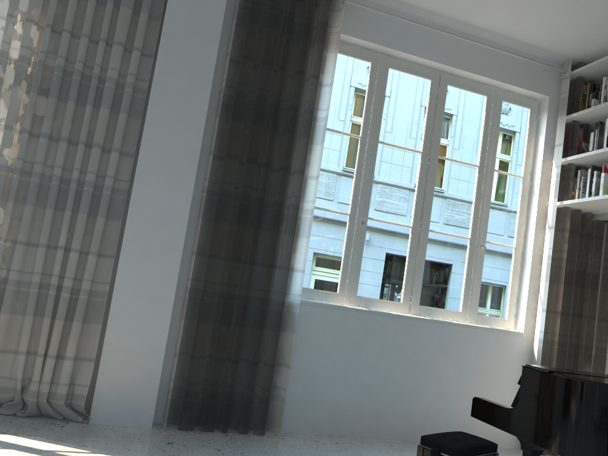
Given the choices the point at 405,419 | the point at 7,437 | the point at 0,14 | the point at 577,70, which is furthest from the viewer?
the point at 577,70

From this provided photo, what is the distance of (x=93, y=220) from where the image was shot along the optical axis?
343 centimetres

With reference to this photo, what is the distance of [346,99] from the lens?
4.18 metres

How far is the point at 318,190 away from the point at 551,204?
6.43 feet

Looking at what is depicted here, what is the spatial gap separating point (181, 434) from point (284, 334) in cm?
93

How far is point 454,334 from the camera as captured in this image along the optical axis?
421 centimetres

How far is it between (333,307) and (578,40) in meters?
2.83

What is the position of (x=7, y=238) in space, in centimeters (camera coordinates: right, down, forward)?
(-178, 6, 328)

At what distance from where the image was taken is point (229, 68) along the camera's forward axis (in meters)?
3.79

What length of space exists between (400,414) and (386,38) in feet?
9.33

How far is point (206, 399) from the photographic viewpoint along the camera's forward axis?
3.49m

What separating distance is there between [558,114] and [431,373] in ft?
7.90

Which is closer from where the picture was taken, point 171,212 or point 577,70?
point 171,212

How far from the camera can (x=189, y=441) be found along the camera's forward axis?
3.23 meters

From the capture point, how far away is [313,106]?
3.84 meters

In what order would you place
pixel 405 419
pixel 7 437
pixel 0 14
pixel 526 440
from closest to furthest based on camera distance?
1. pixel 526 440
2. pixel 7 437
3. pixel 0 14
4. pixel 405 419

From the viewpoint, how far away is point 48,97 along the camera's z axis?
11.2 ft

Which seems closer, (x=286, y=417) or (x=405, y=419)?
(x=286, y=417)

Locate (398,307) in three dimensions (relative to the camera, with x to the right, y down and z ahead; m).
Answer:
(0.73, 0.62, 4.19)

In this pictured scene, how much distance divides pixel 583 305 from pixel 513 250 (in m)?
0.69

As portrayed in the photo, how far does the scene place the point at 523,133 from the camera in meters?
4.65

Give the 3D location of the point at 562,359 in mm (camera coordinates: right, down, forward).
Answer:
(2073, 1056, 4338)

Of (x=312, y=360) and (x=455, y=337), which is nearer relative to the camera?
(x=312, y=360)
